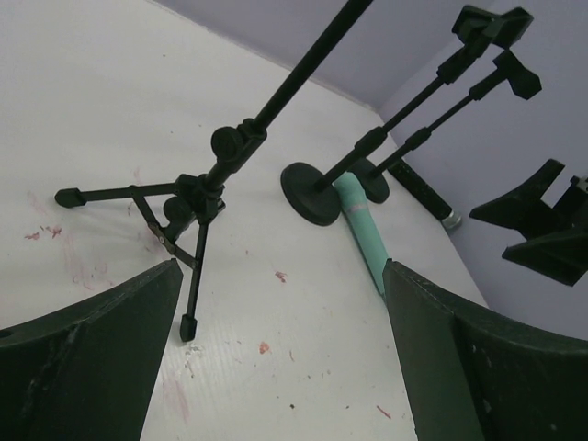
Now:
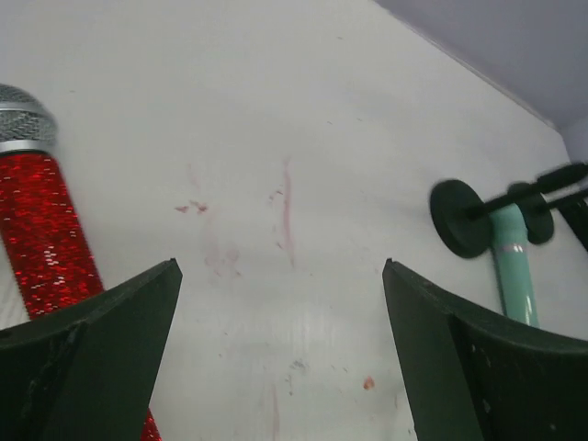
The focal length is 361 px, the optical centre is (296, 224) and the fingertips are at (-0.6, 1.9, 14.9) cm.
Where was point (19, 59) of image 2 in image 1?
out of view
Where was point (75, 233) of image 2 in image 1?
out of view
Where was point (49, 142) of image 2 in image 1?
out of view
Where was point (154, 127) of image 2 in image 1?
out of view
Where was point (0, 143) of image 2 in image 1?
out of view
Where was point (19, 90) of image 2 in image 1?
out of view
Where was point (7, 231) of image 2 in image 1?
out of view
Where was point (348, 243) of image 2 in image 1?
[216, 234]
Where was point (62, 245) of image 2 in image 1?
out of view
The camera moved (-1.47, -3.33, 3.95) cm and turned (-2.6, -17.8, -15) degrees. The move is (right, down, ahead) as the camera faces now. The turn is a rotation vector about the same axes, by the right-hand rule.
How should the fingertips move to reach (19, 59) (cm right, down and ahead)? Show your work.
Match in image 1: out of view, so can't triangulate
Estimated depth ≈ 25.4 cm
Right of the camera ≈ -19.7 cm
Down from the camera ≈ -11.8 cm
Offset = (right, down, depth) - fingertips = (-19.7, -11.8, 25.4) - (-0.6, 1.9, 14.9) = (-19.1, -13.7, 10.5) cm
Is that point where the fingertips would close? no
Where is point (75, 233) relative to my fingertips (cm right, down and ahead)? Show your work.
Match in image 1: out of view, so can't triangulate
Estimated depth ≈ 20.5 cm
Right of the camera ≈ -12.7 cm
Down from the camera ≈ 0.5 cm
Offset = (right, down, depth) - fingertips = (-12.7, 0.5, 20.5) - (-0.6, 1.9, 14.9) = (-12.1, -1.4, 5.6) cm
Is that point where the fingertips would close? no
